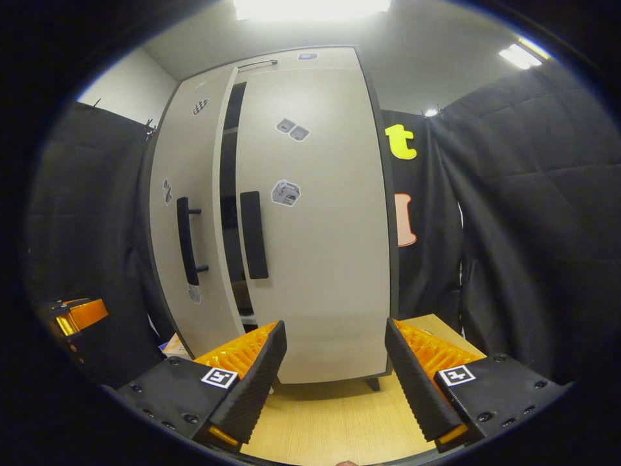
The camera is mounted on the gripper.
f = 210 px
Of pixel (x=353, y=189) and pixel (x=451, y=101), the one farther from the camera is pixel (x=451, y=101).
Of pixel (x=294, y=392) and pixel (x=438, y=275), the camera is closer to pixel (x=294, y=392).
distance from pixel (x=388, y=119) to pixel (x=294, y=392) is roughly 157.4 cm
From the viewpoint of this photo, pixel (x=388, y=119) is 106.4 cm away.
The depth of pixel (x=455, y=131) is 83.7 cm.
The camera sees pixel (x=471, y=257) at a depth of 83.6 cm.
